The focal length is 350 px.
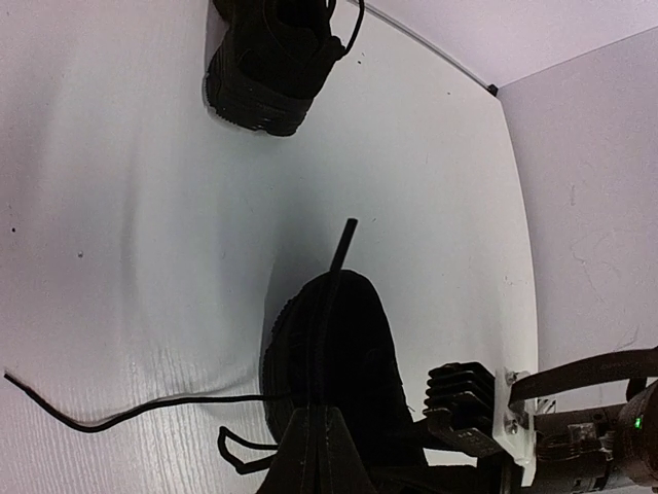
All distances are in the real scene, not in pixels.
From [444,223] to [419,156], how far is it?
0.096 m

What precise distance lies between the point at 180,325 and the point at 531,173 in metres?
0.770

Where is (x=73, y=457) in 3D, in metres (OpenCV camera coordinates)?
(-0.168, 0.147, 0.165)

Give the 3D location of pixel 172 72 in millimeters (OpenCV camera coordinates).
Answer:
(-126, -143, 257)

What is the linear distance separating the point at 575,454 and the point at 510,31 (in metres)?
0.703

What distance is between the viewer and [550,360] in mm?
623

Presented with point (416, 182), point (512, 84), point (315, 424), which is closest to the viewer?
point (315, 424)

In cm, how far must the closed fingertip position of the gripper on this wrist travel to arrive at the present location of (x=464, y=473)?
14.4

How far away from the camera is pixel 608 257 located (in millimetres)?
541

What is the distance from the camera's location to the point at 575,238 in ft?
1.980

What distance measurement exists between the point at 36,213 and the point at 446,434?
0.271 m

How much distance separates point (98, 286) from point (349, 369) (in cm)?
18.4

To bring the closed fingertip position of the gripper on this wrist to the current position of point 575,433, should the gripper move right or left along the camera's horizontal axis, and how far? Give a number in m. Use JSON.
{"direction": "right", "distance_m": 0.142}

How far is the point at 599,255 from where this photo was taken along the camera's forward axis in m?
0.556

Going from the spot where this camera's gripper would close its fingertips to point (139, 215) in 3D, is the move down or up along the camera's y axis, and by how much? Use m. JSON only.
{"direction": "up", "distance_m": 0.070}

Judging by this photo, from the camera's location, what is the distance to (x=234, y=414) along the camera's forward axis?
244 millimetres

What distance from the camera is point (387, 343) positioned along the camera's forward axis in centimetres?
26.0

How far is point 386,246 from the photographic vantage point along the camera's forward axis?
374 mm

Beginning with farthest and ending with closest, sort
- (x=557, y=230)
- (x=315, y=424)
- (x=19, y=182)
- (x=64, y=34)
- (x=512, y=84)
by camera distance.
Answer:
1. (x=512, y=84)
2. (x=557, y=230)
3. (x=64, y=34)
4. (x=19, y=182)
5. (x=315, y=424)

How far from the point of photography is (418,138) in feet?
1.488

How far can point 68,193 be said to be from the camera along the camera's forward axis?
19.8cm

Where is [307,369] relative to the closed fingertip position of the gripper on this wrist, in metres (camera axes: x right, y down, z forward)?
(-0.009, 0.040, 0.144)

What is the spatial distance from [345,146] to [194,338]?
0.797 feet

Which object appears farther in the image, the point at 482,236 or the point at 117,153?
the point at 482,236

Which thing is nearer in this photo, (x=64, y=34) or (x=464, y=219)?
(x=64, y=34)

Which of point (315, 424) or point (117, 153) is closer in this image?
point (315, 424)

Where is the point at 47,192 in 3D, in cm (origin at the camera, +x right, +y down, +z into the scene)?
(-18.7, -3.3, 18.9)
